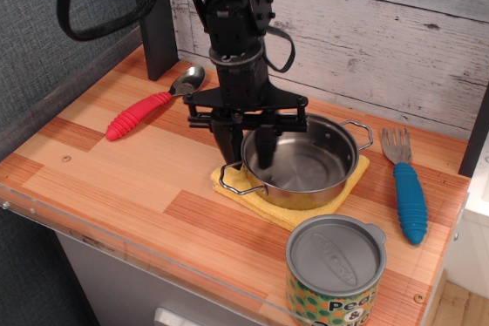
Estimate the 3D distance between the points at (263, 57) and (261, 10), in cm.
5.6
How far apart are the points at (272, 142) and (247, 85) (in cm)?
5.4
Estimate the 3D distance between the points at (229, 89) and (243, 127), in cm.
4.2
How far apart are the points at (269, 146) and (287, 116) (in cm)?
2.8
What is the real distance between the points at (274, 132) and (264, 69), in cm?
5.3
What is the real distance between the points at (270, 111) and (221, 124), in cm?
4.1
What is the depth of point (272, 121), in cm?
42.2
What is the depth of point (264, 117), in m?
0.426
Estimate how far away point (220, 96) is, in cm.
43.1
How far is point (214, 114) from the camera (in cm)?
43.5
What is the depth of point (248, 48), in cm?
38.3
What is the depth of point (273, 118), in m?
0.424
